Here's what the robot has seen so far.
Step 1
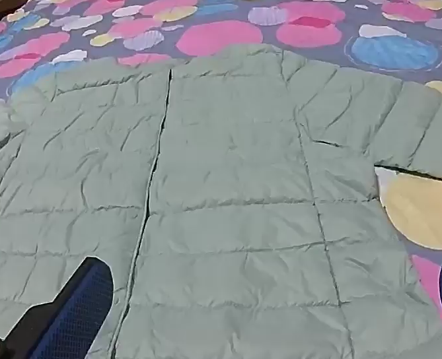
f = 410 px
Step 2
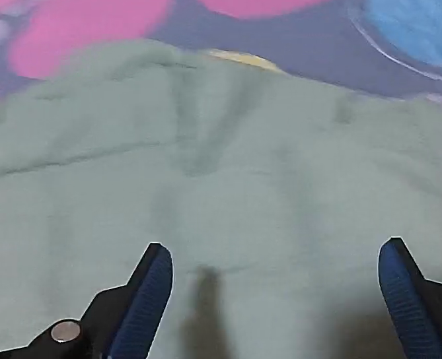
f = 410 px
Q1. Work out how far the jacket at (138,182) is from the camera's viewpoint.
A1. ~18.0 centimetres

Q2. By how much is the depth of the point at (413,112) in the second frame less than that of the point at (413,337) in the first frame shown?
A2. 8.8 centimetres

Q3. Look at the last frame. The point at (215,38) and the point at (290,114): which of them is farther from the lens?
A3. the point at (215,38)

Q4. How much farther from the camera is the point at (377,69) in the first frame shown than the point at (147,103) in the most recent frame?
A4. 33.8 centimetres

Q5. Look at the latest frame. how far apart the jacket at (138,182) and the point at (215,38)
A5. ~12.7 centimetres

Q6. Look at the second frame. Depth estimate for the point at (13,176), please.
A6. ~19.5 centimetres

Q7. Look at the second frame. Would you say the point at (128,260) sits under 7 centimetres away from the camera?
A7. no

